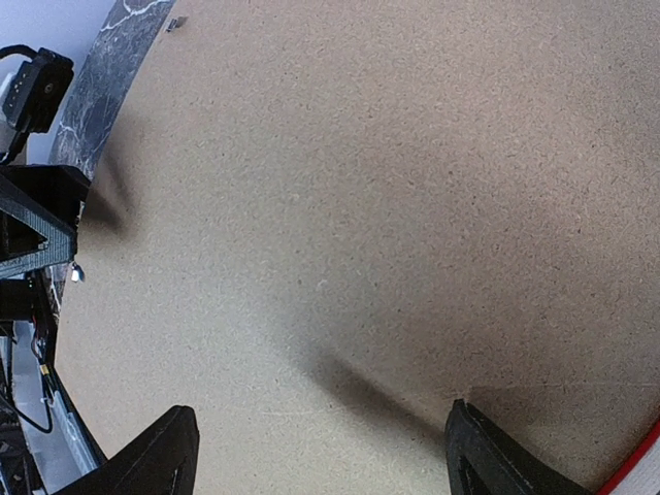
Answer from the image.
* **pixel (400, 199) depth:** 125 millimetres.
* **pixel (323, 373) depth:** 134 millimetres.
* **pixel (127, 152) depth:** 226 millimetres.
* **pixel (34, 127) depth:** 170 millimetres.
